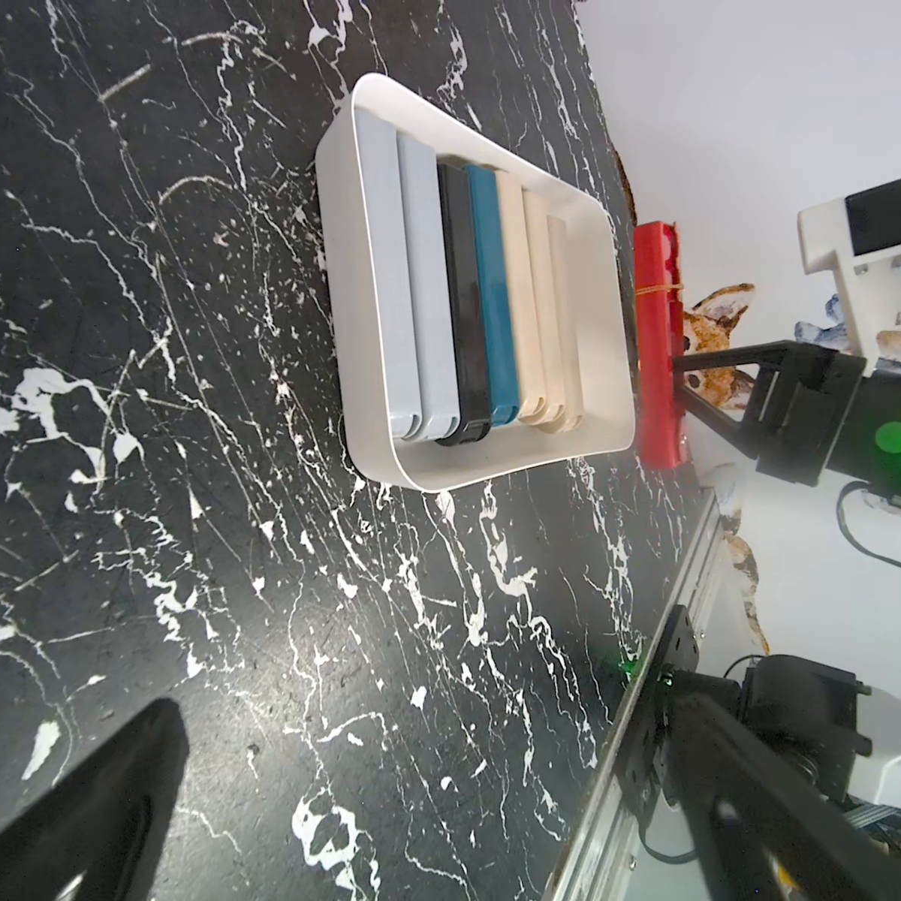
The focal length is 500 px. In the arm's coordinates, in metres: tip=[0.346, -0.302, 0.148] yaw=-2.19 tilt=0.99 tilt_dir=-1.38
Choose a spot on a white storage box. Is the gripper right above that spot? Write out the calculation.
White storage box: at (601, 361)
Spot straight below the gripper: (168, 637)
Error right in the picture ≈ 0.307 m
Error up in the picture ≈ 0.166 m
Picture right, in the arm's axes = (cos(yaw), sin(yaw)) = (cos(-2.19), sin(-2.19)) = (-0.580, -0.814)
Picture up, in the arm's axes = (-sin(yaw), cos(yaw)) = (0.814, -0.580)
Move = error right × picture right + error up × picture up = 0.307 × (-0.580, -0.814) + 0.166 × (0.814, -0.580) = (-0.043, -0.346) m
Goal = tip + move = (0.346, -0.302) + (-0.043, -0.346) = (0.303, -0.648) m
Distance to move = √((-0.043)² + (-0.346)²) = 0.349 m
Lined up (within 0.02 m)? 0.349 ≥ 0.02, so no
